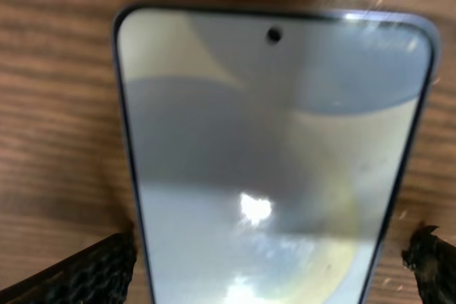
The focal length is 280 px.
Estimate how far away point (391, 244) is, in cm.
9.6
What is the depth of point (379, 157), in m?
0.082
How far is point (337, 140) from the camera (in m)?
0.080
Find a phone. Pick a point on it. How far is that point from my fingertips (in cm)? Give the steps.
Where the fingertips would meet: pixel (262, 249), depth ≈ 9.5 cm
Phone: pixel (273, 98), depth ≈ 7.6 cm
Ahead = object depth − fingertip depth = 7.6 − 9.5 = -1.9 cm
Right of the fingertips ≈ 0.3 cm
Down from the fingertips ≈ -4.9 cm
Straight-line distance = √(ahead² + right² + down²) = √((-1.9)² + 0.3² + (-4.9)²) = 5.3 cm
